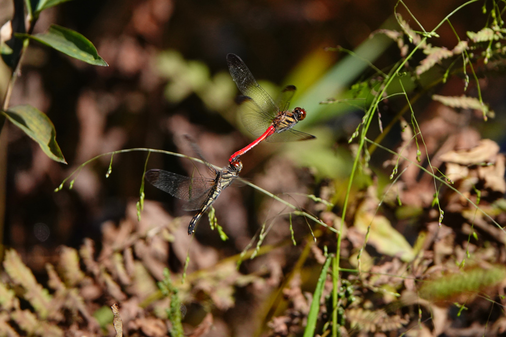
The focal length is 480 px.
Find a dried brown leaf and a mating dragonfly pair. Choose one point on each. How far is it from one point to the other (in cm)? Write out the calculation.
Dried brown leaf: at (473, 154), depth ≈ 27.6 cm
Mating dragonfly pair: at (254, 122), depth ≈ 20.2 cm
Gap in the image plane ≈ 12.8 cm
Depth gap = 27.6 - 20.2 = 7.4 cm
Straight-line distance = sqrt(gap in the image plane^2 + depth gap^2) = sqrt(12.8^2 + 7.4^2) = 14.8 cm
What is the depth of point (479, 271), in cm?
25.8
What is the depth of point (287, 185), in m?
0.370
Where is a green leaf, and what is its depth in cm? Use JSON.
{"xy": [69, 44], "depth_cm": 21.5}
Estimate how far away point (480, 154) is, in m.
0.276
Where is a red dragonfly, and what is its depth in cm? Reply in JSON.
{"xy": [264, 109], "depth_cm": 19.9}
